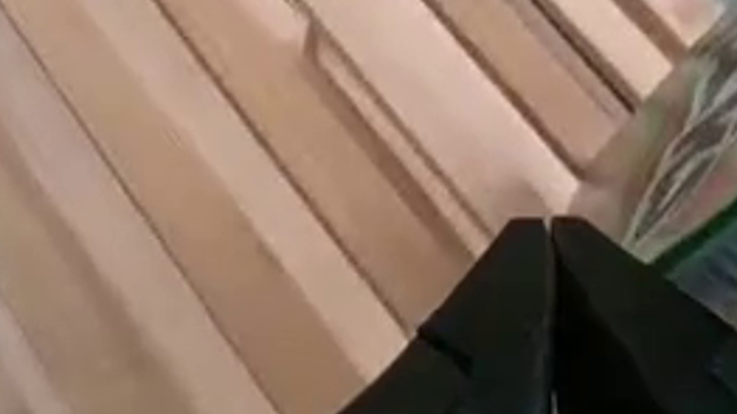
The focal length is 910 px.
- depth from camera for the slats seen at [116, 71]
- 18.4 centimetres
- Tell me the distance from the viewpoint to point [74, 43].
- 18.5 centimetres
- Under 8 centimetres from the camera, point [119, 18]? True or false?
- false
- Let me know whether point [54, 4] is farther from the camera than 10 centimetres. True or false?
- true
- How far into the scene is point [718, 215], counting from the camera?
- 9.7 centimetres
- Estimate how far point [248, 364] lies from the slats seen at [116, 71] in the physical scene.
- 6.5 centimetres
